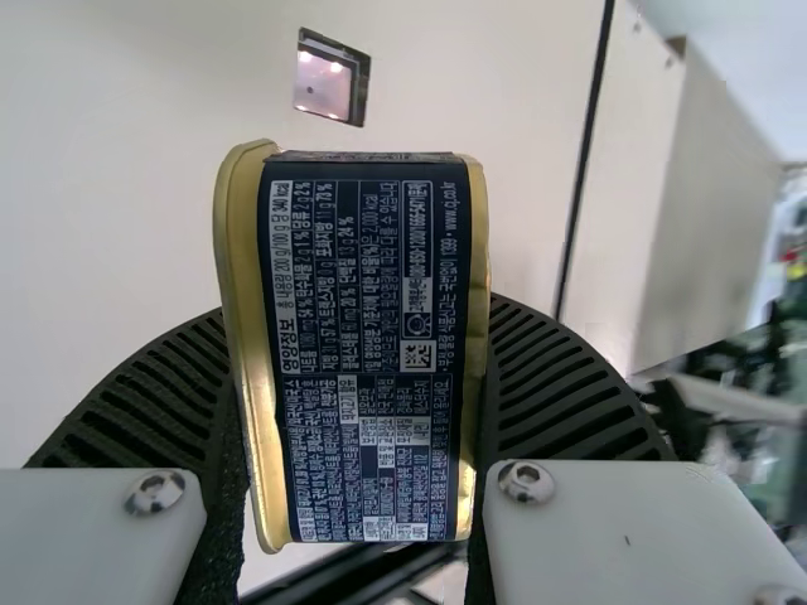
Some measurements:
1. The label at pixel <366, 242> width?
3.7 centimeters
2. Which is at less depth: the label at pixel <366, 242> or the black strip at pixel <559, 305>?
The label
